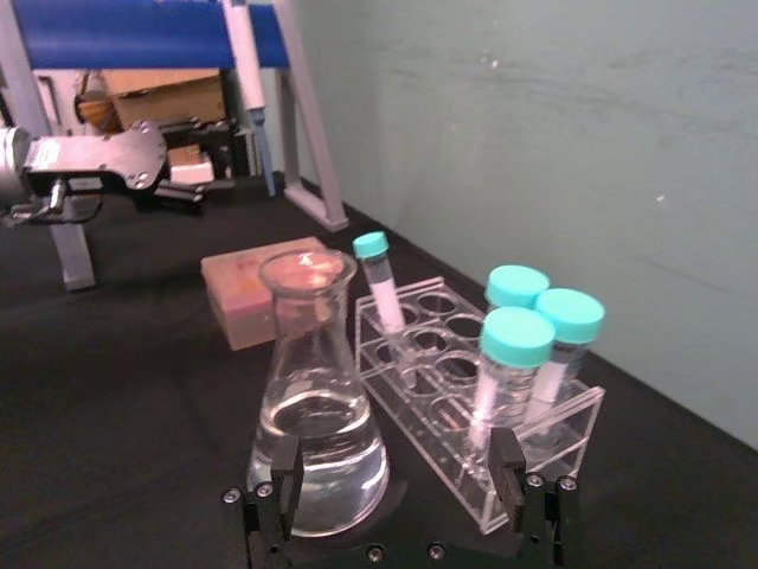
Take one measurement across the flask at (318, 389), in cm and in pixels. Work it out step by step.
Real span ≈ 15.5 cm
Endpoints: (318, 250), (318, 535)
Apparent span = 535 - 250 = 285 px
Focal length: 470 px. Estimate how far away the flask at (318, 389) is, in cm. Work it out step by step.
Distance from the camera = focal length × real span / apparent span = 470 × 15.5 / 285 = 25.6 cm
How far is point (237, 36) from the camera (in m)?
0.491
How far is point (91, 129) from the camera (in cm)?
179.3
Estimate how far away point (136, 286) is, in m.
0.490
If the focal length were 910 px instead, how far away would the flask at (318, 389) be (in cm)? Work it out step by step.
Distance from the camera = focal length × real span / apparent span = 910 × 15.5 / 285 = 49.5 cm
